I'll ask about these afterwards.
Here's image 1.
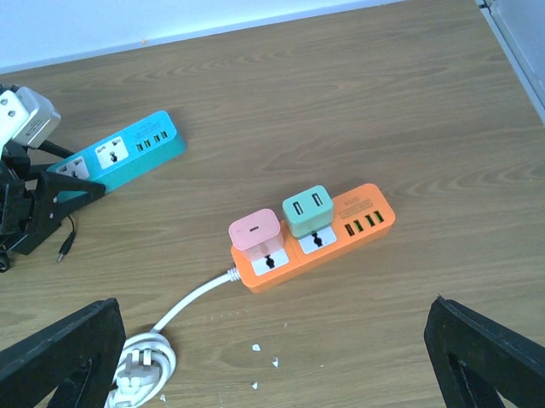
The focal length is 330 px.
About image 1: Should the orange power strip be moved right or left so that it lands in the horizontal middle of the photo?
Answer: left
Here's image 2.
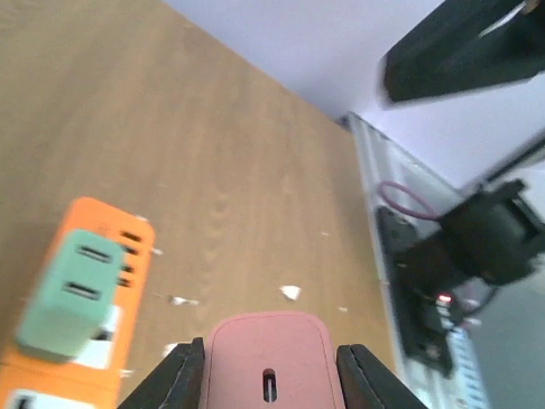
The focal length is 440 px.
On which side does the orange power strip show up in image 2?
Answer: left
